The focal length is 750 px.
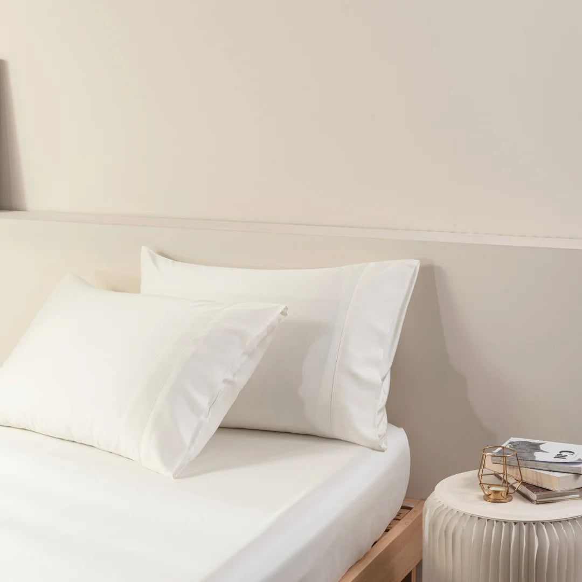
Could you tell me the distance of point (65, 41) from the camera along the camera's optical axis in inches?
102

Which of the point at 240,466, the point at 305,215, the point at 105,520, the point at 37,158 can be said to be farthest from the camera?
the point at 37,158

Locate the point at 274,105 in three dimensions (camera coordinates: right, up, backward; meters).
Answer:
(-0.05, 0.56, -2.26)

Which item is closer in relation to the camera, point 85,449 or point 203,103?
point 85,449

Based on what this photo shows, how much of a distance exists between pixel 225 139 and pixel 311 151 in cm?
30

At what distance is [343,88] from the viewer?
2.15 meters

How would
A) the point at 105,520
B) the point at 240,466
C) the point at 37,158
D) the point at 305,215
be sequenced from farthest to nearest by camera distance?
the point at 37,158 → the point at 305,215 → the point at 240,466 → the point at 105,520

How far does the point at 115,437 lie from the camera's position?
1.67 metres

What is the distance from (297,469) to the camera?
1.63 meters

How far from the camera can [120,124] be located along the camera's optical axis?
2.53 m

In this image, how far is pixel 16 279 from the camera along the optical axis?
259 centimetres

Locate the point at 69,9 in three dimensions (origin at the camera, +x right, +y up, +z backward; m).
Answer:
(-0.75, 0.95, -2.55)

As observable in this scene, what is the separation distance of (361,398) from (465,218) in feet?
1.95

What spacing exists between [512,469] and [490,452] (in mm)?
54

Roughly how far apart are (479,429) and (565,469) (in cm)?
47

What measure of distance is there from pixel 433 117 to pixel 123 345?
3.33 ft

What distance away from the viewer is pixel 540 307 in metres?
1.85

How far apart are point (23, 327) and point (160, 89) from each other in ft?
3.10

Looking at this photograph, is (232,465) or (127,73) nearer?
(232,465)

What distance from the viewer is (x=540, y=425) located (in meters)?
1.88

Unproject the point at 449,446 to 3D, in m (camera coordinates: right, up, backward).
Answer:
(0.42, -0.41, -1.99)

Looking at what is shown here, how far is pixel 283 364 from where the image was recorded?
184 cm
